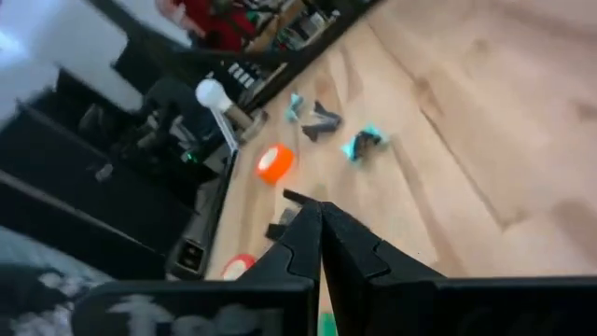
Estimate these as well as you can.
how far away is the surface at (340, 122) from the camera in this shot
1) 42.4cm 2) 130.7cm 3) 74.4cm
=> 1
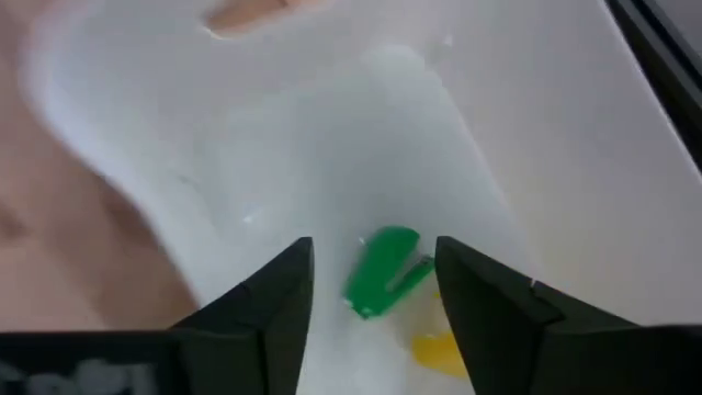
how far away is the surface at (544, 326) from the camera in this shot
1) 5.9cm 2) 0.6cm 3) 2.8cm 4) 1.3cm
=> 1
